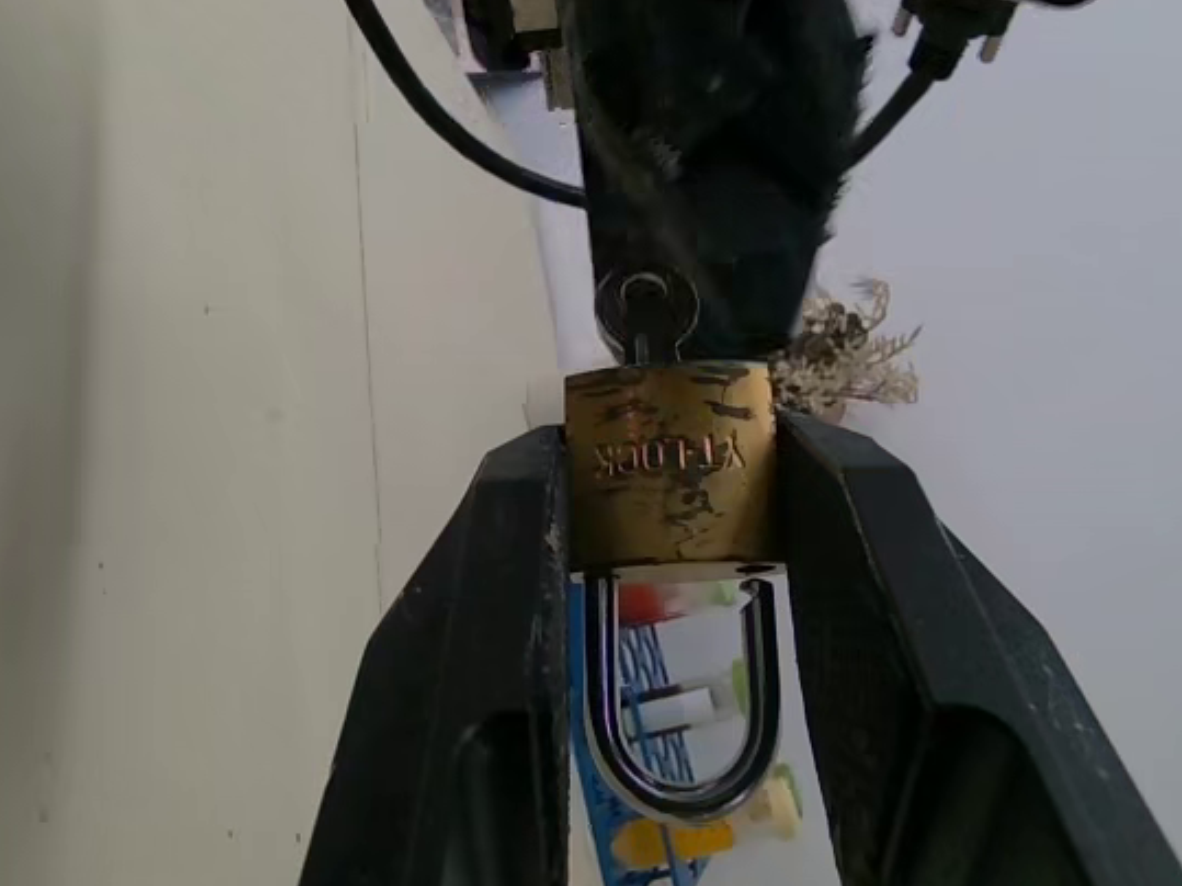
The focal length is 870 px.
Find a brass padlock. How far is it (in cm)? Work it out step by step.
Pixel: (669, 466)
Endpoints: (570, 468), (776, 462)
Size in the image = √((776 - 570)² + (468 - 462)²) = 206 px
Actual size ≈ 2.2 cm
Distance from the camera = focal length · actual size / size in the image = 870 · 2.2 / 206 = 9.3 cm
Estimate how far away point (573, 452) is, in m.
0.10
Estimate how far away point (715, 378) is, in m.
0.09
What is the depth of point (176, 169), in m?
0.29
